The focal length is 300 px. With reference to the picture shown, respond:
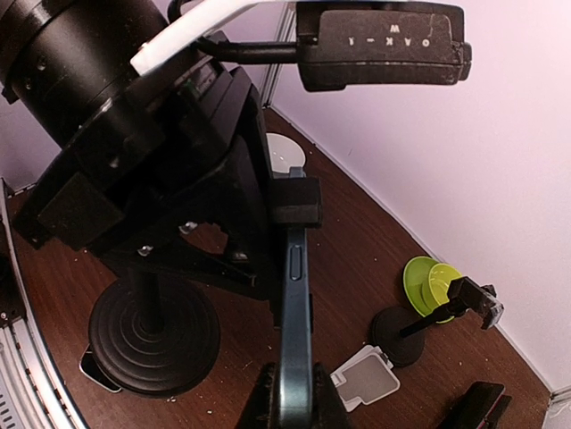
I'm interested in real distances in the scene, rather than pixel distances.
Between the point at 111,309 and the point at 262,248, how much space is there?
0.18m

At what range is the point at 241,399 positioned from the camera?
357mm

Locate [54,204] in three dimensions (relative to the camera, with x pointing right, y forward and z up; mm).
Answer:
(-56, 57, 2)

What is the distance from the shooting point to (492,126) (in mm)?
468

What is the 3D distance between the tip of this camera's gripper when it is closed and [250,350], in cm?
35.2

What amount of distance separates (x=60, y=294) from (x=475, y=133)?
0.78m

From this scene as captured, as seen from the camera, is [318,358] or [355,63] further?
[318,358]

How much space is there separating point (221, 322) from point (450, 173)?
517 mm

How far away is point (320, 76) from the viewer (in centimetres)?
7.3

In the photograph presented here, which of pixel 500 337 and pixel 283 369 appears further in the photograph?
pixel 500 337

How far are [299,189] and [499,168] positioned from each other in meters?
0.55

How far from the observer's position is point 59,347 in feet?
1.02

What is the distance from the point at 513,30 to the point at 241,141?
57.9cm

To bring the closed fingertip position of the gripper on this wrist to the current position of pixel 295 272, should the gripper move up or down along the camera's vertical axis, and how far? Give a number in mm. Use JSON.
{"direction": "up", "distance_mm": 36}

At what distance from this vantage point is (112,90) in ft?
0.21

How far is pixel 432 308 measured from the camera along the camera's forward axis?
51.3 centimetres

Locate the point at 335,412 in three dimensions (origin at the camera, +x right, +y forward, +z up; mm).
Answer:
(11, 62, -48)

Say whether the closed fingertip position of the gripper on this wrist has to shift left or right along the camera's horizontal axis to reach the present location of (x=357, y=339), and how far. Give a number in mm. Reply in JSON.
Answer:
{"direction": "right", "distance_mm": 110}

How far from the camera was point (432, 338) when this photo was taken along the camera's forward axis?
1.641 feet

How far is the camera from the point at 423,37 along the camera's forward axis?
64 millimetres

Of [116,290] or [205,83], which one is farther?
[116,290]

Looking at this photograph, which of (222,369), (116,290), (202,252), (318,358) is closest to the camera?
(202,252)

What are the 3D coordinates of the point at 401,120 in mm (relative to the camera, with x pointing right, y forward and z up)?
(241, 601, 197)

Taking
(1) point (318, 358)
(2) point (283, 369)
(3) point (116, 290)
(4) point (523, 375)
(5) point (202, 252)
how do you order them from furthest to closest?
(4) point (523, 375) → (1) point (318, 358) → (3) point (116, 290) → (5) point (202, 252) → (2) point (283, 369)

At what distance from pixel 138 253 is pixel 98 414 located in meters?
0.37

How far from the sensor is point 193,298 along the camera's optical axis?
0.23 m

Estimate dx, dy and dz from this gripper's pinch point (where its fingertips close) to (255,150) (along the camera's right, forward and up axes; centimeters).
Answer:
(-1.6, 3.1, 8.0)
